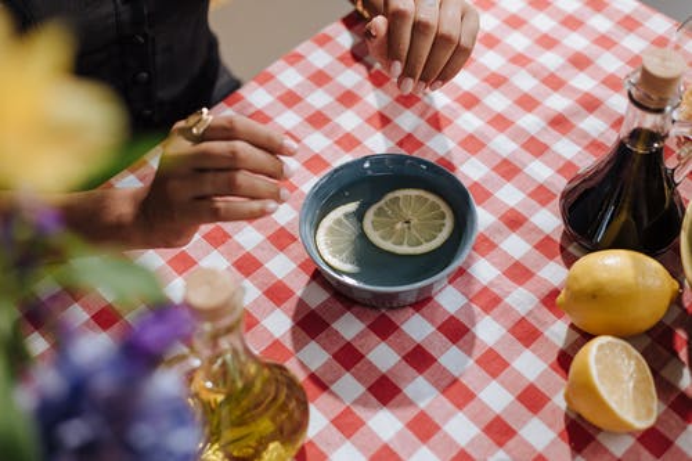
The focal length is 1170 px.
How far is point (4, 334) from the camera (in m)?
0.543
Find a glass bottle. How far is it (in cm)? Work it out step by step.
Location: (238, 381)
Opposite edges: (197, 270), (269, 460)
Apparent size = sqrt((269 - 197)^2 + (460 - 270)^2) = 203 px
Actual size: about 13.0 cm
Depth = focal length * actual size / apparent size = 1170 * 13.0 / 203 = 74.9 cm
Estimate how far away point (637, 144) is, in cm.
84.4
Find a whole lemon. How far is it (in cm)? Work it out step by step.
Location: (616, 292)
Opposite edges: (558, 296), (678, 288)
Apparent size = sqrt((678 - 558)^2 + (296 - 288)^2) = 120 px
Actual size: about 8.5 cm
Depth = focal length * actual size / apparent size = 1170 * 8.5 / 120 = 82.9 cm
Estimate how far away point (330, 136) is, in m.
1.001
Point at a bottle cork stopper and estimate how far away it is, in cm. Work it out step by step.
Location: (213, 294)
Opposite edges: (186, 285), (241, 302)
Apparent size = sqrt((241 - 186)^2 + (302 - 285)^2) = 58 px
Actual size: about 3.3 cm
Depth = focal length * actual size / apparent size = 1170 * 3.3 / 58 = 66.6 cm
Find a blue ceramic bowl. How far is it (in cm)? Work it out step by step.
Location: (378, 262)
Opposite edges: (314, 184), (457, 267)
Apparent size = sqrt((457 - 314)^2 + (267 - 184)^2) = 165 px
Actual size: about 12.5 cm
Depth = focal length * actual size / apparent size = 1170 * 12.5 / 165 = 88.6 cm
